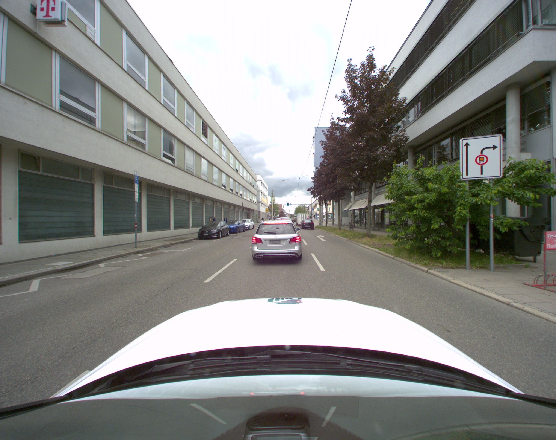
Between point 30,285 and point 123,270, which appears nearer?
point 30,285

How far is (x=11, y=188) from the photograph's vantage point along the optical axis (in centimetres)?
746

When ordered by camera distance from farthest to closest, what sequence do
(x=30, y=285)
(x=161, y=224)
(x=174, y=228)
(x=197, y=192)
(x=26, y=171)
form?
(x=197, y=192) > (x=174, y=228) > (x=161, y=224) > (x=26, y=171) > (x=30, y=285)

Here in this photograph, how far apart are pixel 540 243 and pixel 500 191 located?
7.03 ft

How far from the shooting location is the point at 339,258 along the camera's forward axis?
26.5 feet

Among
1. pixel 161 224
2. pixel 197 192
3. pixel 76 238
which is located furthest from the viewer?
pixel 197 192

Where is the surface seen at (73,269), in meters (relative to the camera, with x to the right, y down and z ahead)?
(-7.15, 1.70, 7.15)

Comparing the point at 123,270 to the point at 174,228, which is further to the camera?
the point at 174,228

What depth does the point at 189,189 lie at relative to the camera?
61.4ft

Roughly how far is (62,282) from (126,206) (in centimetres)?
849

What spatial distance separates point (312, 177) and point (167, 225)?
22.3 m

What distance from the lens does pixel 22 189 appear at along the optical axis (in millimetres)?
7839

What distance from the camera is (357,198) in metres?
31.3

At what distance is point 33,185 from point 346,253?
1288cm

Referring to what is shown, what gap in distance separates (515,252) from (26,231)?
17209 millimetres

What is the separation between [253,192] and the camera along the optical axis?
53058 millimetres

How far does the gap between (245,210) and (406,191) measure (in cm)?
4277

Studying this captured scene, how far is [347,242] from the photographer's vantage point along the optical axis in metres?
13.7

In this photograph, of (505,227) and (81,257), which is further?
(81,257)

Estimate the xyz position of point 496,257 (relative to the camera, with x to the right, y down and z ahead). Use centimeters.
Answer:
(691, 124, 669)

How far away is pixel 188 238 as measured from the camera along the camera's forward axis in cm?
1610

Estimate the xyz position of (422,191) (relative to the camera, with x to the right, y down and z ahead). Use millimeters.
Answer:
(4726, -918, 7006)

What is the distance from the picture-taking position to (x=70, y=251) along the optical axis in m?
9.41
